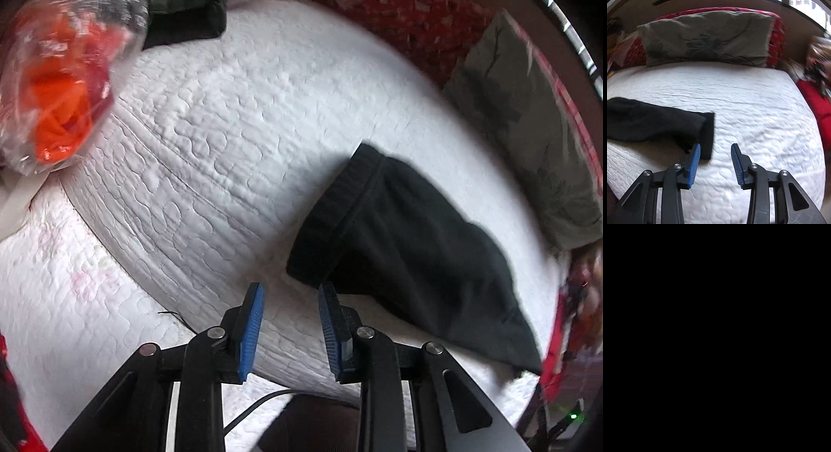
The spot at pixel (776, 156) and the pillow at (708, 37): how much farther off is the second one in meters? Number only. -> 0.191
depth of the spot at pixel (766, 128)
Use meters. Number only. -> 0.208
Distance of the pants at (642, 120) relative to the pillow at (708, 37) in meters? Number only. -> 0.387
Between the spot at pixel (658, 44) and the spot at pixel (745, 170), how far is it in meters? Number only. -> 0.573
